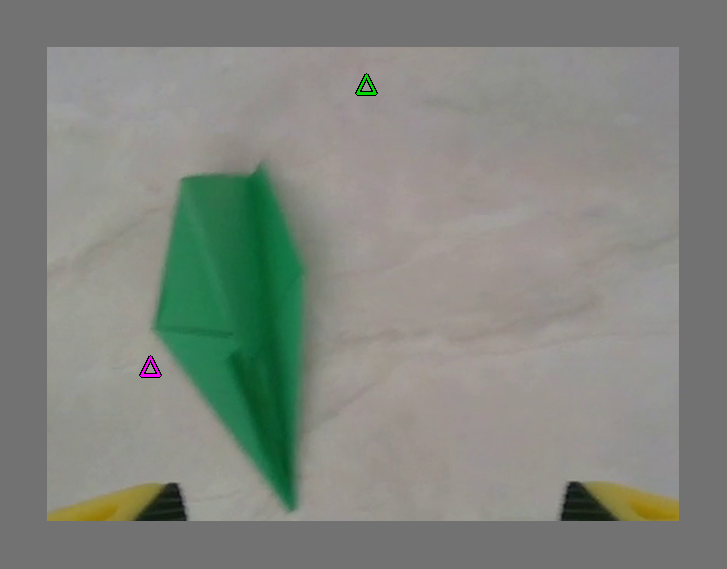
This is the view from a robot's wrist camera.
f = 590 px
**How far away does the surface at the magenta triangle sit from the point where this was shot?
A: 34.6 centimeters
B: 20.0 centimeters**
A

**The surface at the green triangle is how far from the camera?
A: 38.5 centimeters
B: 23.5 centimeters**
A

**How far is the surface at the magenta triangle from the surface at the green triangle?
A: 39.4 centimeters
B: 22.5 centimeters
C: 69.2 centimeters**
B

